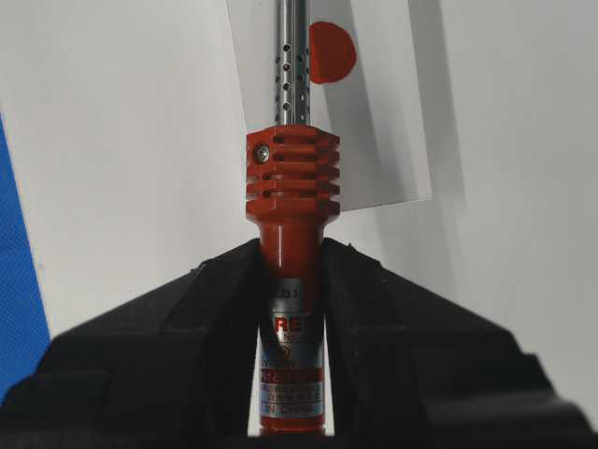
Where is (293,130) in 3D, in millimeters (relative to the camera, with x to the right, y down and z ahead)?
(0, -25, 145)

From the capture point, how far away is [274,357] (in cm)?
14.2

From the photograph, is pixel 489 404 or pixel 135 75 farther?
pixel 135 75

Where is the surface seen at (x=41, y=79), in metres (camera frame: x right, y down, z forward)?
(-0.087, -0.053, 0.208)

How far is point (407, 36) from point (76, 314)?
147 millimetres

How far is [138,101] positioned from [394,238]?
3.89 inches

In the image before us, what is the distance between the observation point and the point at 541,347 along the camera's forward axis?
0.207 m

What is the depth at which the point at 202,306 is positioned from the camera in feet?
0.314

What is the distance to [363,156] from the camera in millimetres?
185

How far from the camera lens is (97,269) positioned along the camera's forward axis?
0.214 meters

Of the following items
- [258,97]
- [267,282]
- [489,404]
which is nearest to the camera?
[489,404]

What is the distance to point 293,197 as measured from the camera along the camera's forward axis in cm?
14.3

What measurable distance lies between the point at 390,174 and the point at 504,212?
46 mm

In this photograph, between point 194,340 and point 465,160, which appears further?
point 465,160

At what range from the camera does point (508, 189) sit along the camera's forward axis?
20.2 cm

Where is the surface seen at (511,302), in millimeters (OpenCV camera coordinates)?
(73, 24, 206)

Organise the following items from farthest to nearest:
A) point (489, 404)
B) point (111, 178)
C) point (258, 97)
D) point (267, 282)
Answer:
point (111, 178), point (258, 97), point (267, 282), point (489, 404)

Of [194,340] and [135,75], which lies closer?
[194,340]

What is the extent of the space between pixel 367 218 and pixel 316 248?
0.062m

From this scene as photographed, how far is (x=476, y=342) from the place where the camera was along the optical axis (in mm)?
78

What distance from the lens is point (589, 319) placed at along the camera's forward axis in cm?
20.5

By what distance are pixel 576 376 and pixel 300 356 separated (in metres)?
0.117
